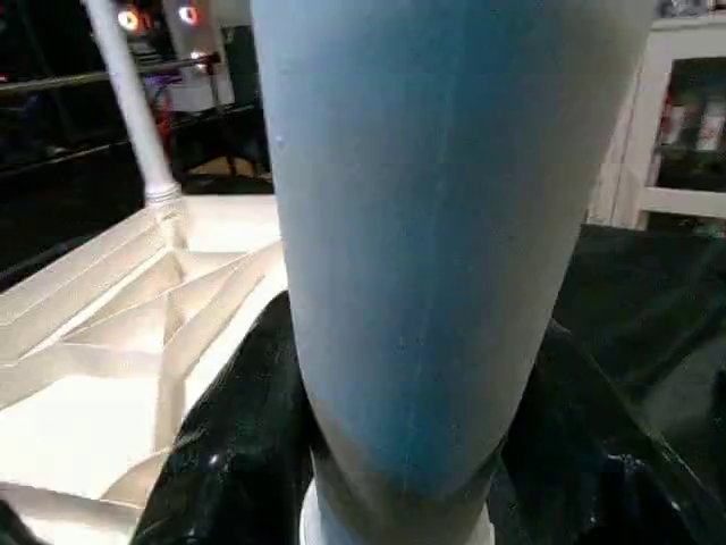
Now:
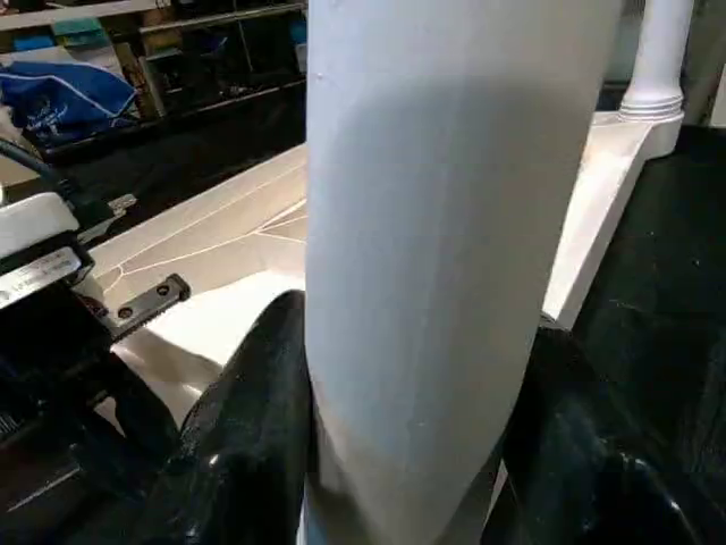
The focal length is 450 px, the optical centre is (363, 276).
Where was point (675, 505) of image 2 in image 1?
on the gripper
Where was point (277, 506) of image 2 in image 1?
on the gripper
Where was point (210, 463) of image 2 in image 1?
on the gripper
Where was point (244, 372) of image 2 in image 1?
on the gripper
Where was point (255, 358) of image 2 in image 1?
on the gripper
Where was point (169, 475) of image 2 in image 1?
on the gripper
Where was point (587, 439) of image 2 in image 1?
on the gripper
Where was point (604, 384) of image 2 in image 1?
on the gripper
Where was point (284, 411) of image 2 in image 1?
on the gripper
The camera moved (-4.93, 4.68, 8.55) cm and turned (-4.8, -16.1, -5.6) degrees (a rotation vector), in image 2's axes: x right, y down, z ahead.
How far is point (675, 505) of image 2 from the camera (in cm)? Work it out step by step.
Same point in image 1: it moves with the camera, so can't triangulate
Estimated depth ~ 5.2 cm
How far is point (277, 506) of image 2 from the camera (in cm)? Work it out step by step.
Same point in image 1: it moves with the camera, so can't triangulate
Estimated depth ~ 6.0 cm
